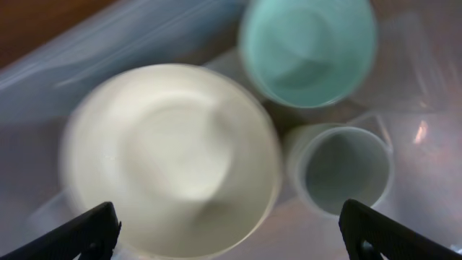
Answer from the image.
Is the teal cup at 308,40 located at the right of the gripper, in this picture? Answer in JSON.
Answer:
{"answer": true}
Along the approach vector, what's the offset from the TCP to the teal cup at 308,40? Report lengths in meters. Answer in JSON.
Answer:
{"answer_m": 0.204}
